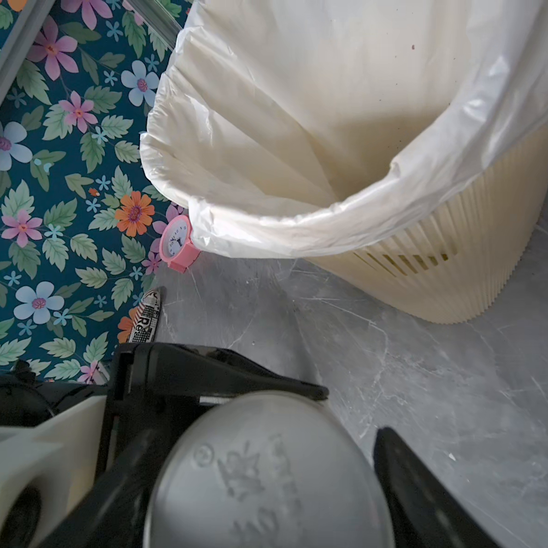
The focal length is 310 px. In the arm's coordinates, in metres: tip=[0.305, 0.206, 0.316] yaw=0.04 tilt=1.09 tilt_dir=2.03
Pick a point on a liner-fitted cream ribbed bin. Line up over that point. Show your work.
Liner-fitted cream ribbed bin: pixel (439, 271)
Where the gripper would land: (260, 446)
Error right in the image ≈ 0.048 m
Error up in the image ≈ 0.092 m
Image right, in the arm's axes = (cos(yaw), sin(yaw)) = (cos(0.04), sin(0.04)) = (0.999, 0.040)
Image up, in the arm's axes = (-sin(yaw), cos(yaw)) = (-0.040, 0.999)
Move = error right · image right + error up · image up = 0.048 · (0.999, 0.040) + 0.092 · (-0.040, 0.999) = (0.044, 0.094) m
Target = tip + move = (0.305, 0.206) + (0.044, 0.094) = (0.349, 0.300) m
Length of the move = √(0.044² + 0.094²) = 0.104 m
Lined up already (within 0.02 m)? 0.104 ≥ 0.02, so no
